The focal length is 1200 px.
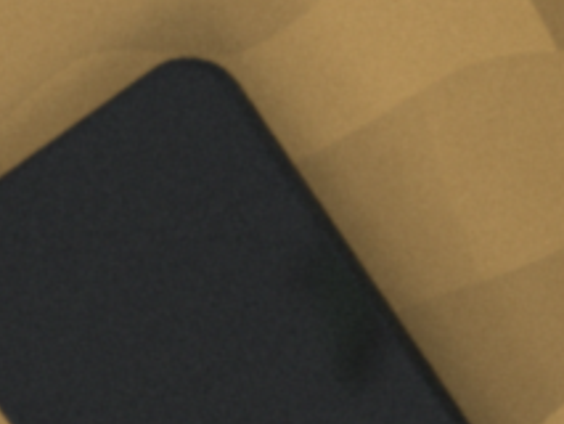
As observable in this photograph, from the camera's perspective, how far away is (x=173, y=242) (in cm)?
21.0

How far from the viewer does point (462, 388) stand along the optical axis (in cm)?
21.4

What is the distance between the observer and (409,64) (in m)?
0.209

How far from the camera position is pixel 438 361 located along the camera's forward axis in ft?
0.702

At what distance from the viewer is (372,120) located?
0.211m
